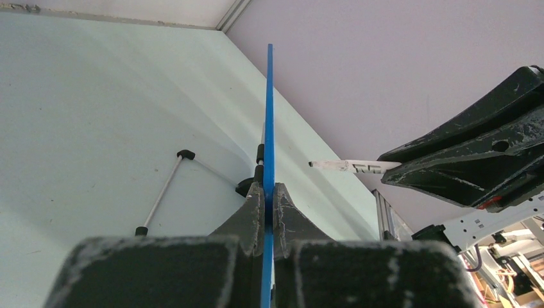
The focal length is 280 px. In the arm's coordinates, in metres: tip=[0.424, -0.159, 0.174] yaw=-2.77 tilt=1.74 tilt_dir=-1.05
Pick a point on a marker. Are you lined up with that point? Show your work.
Marker: at (347, 166)
Where the gripper would land if lowered straight down: (132, 305)
Error right in the picture ≈ 0.067 m
Error up in the picture ≈ 0.062 m
Picture right, in the arm's axes = (cos(yaw), sin(yaw)) = (cos(-2.77), sin(-2.77)) = (-0.932, -0.363)
Picture up, in the arm's axes = (-sin(yaw), cos(yaw)) = (0.363, -0.932)
Move = error right * picture right + error up * picture up = 0.067 * (-0.932, -0.363) + 0.062 * (0.363, -0.932) = (-0.040, -0.082) m
New position = tip + move = (0.424, -0.159) + (-0.040, -0.082) = (0.384, -0.241) m
Distance to move = sqrt((-0.040)^2 + (-0.082)^2) = 0.091 m
Lined up (within 0.02 m)? 0.091 >= 0.02, so no
